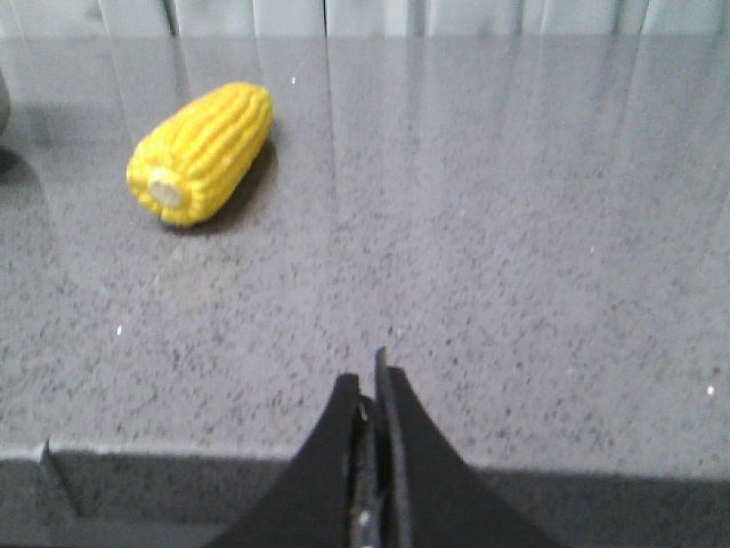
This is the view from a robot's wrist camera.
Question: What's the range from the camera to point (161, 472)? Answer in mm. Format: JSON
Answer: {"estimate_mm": 189}

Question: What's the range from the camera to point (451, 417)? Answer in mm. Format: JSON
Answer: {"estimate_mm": 192}

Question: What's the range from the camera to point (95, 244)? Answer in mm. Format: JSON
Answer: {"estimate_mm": 293}

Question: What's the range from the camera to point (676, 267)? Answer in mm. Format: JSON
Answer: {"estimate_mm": 265}

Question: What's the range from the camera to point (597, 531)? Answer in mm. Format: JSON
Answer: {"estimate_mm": 185}

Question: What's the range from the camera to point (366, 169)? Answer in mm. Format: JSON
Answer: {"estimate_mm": 370}

